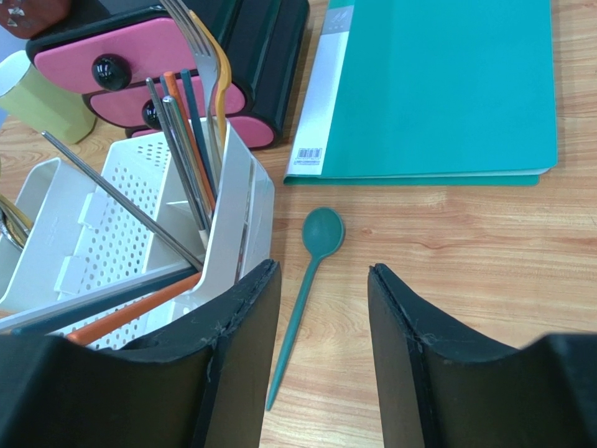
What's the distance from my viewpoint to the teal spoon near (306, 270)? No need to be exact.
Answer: 14 inches
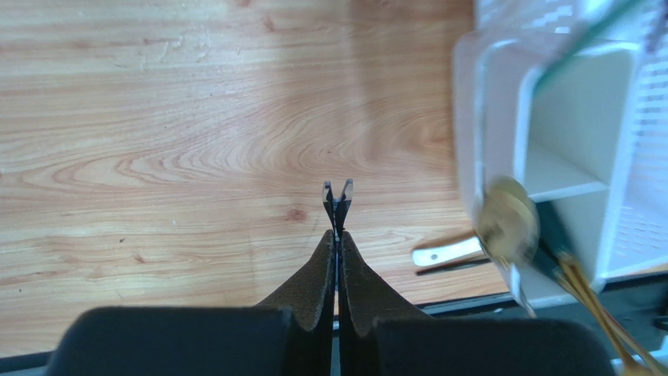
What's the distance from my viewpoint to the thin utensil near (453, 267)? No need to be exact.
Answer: 14 inches
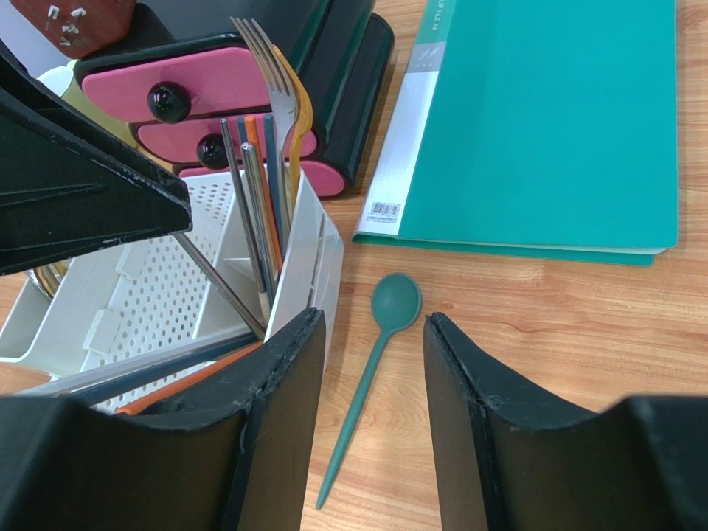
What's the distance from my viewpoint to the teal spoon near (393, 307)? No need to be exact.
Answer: 15 inches
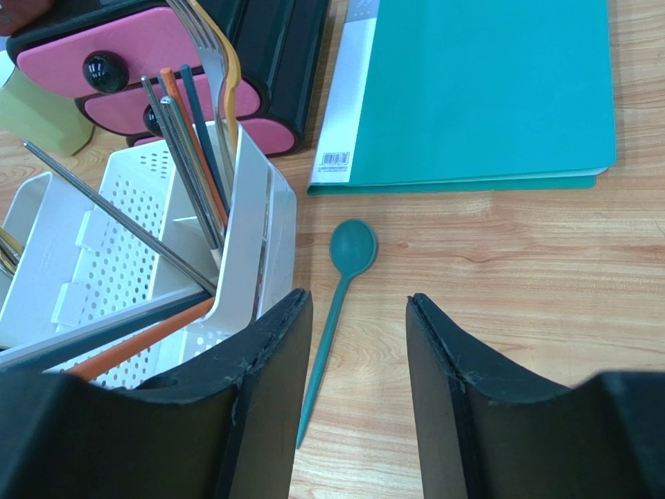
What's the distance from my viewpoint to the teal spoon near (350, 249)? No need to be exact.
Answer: 14 inches
